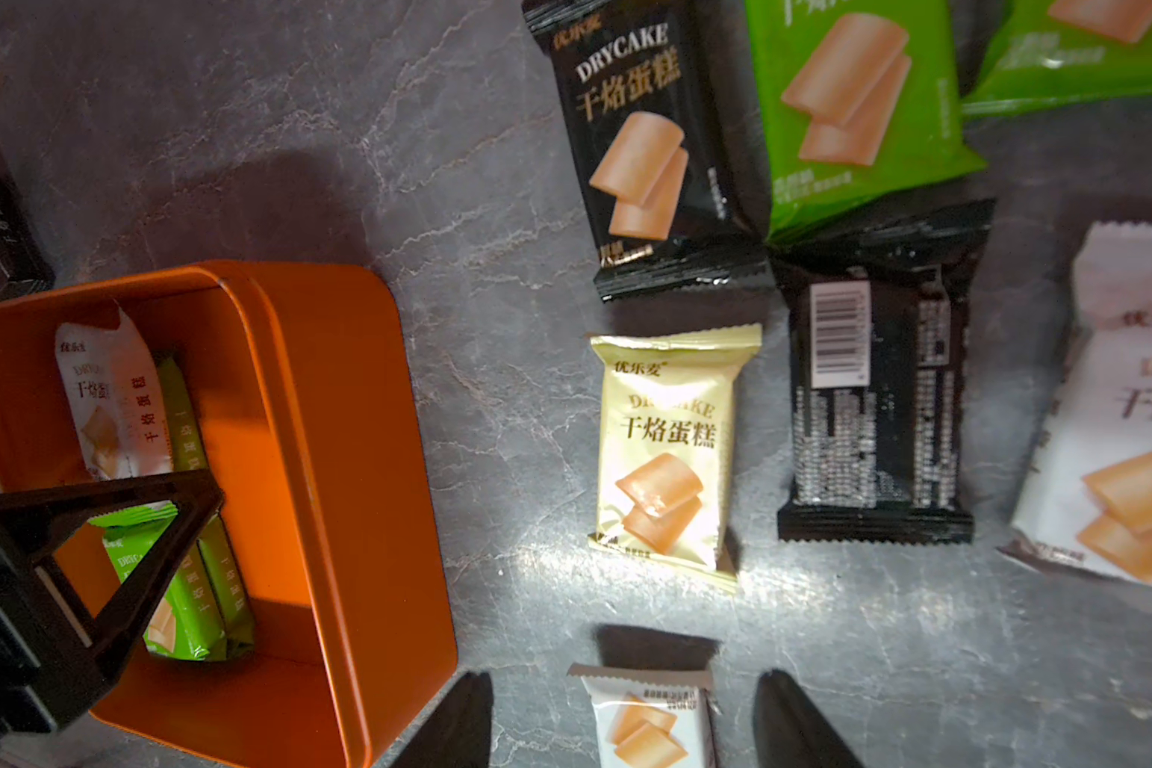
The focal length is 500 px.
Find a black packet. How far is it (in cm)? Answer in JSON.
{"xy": [872, 286], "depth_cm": 13.4}
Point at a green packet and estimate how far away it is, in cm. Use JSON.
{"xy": [852, 43], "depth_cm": 12.3}
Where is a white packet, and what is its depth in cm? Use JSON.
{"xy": [652, 706], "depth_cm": 18.6}
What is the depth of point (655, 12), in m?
0.134
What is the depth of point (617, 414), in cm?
16.5
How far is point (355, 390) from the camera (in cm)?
18.3
